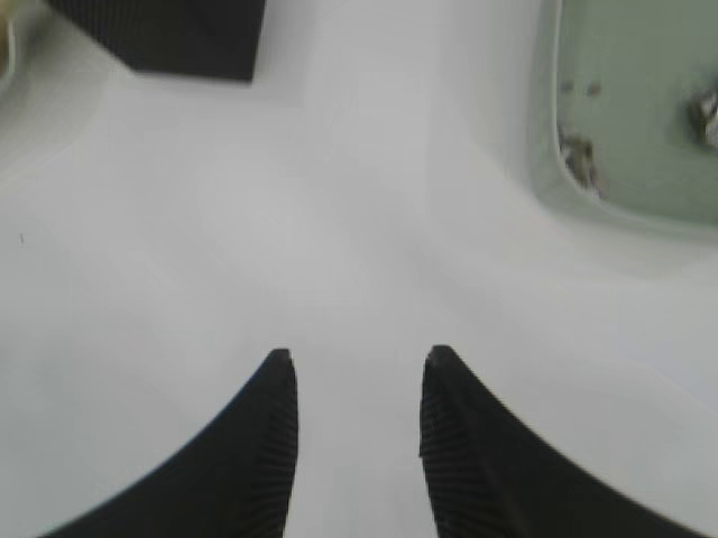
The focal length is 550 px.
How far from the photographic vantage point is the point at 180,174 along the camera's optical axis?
0.311 metres

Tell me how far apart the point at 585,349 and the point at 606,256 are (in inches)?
1.99

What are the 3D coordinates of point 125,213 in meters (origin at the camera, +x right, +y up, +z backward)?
(-0.133, 0.019, -0.312)

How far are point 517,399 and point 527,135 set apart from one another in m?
0.142

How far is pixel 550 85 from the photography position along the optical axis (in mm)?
294

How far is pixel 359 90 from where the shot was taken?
0.307m

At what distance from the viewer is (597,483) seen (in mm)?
71

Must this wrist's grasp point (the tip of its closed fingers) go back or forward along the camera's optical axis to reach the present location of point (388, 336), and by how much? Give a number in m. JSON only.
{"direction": "forward", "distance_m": 0.178}

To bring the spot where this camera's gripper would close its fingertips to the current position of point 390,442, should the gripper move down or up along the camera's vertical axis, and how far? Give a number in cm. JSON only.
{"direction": "down", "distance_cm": 7.9}

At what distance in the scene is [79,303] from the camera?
1.022 ft

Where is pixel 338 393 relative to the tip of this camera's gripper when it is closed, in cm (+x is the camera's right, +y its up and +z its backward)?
(-1.1, -5.4, -17.8)

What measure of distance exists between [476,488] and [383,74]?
0.867 feet

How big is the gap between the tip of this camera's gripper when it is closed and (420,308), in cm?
18.0

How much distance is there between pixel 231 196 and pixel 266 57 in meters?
0.081

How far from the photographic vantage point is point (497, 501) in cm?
6.6

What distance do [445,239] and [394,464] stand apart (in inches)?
4.89

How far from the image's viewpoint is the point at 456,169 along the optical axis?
0.985 ft

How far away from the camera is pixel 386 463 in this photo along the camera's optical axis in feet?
0.973

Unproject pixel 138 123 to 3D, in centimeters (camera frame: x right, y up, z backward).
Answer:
(-12.6, 7.0, -31.4)

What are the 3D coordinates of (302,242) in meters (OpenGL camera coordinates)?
(-0.032, 0.003, -0.304)

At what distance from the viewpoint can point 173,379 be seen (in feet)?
1.004

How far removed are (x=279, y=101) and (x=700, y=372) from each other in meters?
0.267
